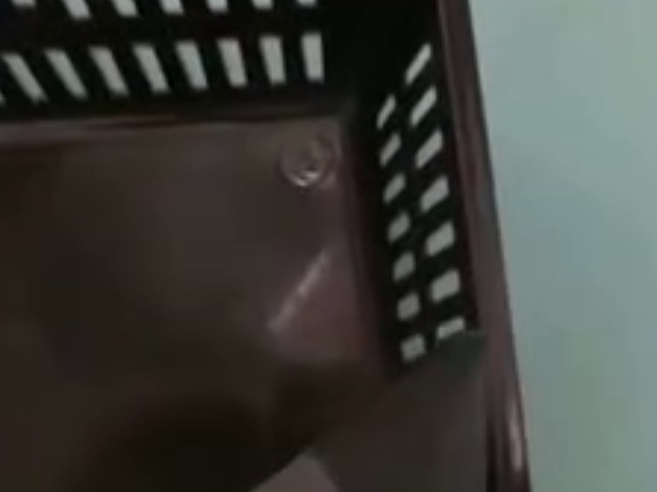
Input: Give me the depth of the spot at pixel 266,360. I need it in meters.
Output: about 0.176 meters
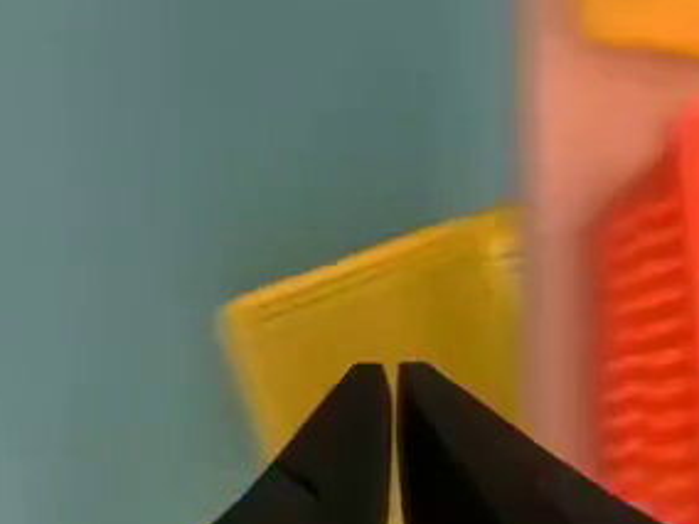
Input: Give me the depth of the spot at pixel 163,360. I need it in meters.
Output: about 0.336 meters
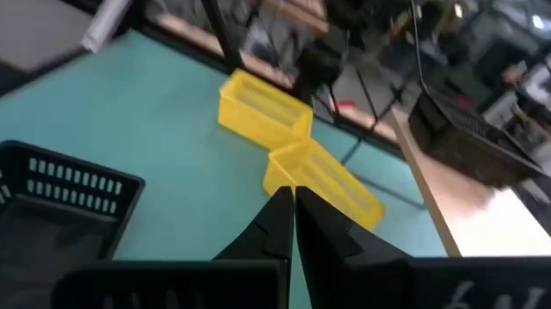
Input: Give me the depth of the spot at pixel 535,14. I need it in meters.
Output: about 3.313 meters
